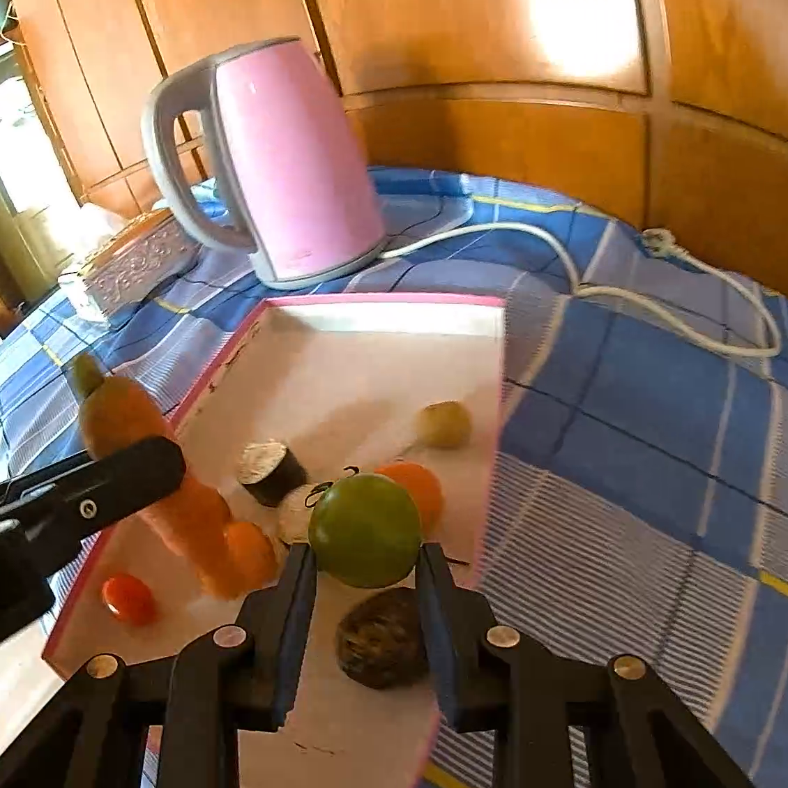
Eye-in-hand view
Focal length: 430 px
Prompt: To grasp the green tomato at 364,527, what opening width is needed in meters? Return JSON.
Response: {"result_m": 0.031}

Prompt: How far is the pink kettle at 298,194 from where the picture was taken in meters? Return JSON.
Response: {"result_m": 0.321}

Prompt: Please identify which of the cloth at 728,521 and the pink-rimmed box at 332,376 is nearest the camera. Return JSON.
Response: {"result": "cloth"}

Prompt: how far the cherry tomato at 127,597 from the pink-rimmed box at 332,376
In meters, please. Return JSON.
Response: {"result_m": 0.188}

